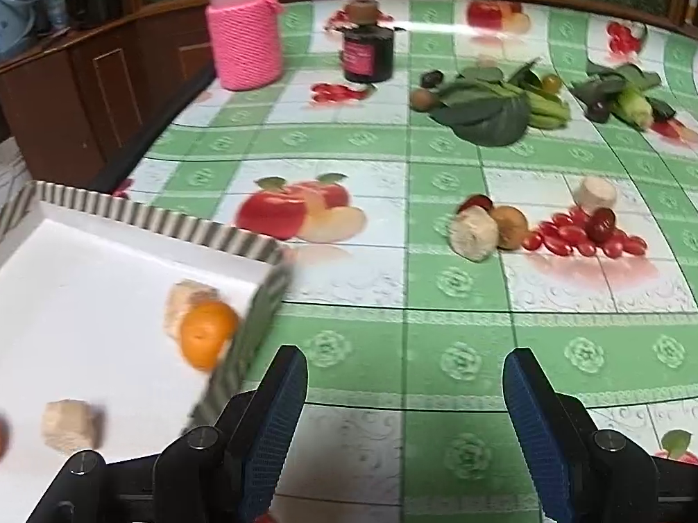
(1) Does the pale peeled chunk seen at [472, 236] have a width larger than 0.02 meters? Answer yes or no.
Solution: yes
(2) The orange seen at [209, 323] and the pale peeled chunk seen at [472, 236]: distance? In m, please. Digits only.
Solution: 0.150
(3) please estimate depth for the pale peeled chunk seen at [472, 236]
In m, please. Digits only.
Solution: 0.246
